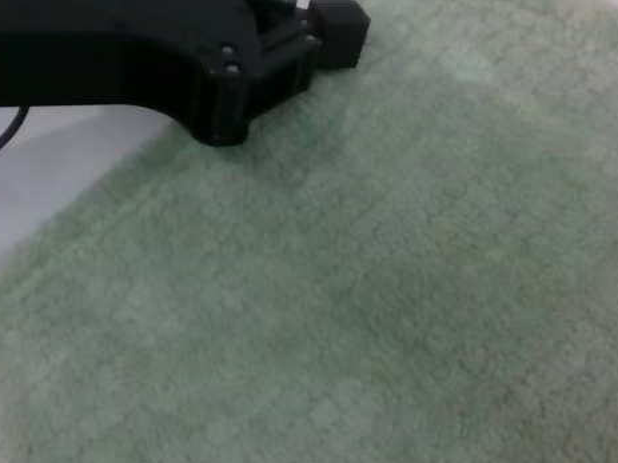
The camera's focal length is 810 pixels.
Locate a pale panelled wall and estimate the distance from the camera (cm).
I don't see a pale panelled wall.
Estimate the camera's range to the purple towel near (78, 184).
I don't see the purple towel anywhere in the frame.
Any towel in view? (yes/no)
yes
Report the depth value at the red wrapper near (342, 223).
There isn't a red wrapper in this view.
